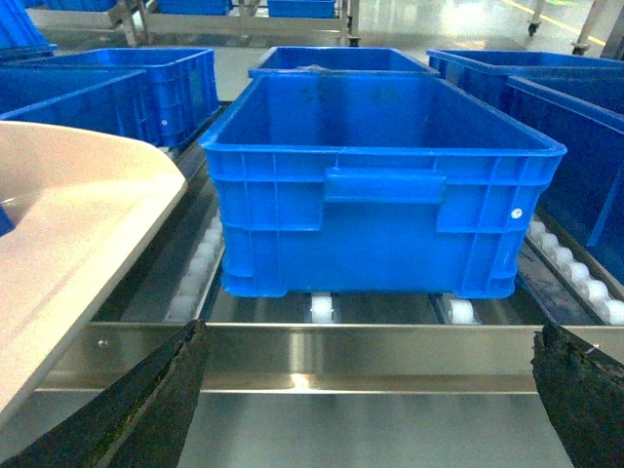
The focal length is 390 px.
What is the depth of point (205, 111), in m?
1.012
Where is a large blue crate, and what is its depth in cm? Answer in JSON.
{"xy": [380, 185], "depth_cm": 33.6}
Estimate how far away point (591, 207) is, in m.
0.544
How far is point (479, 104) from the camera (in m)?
0.517
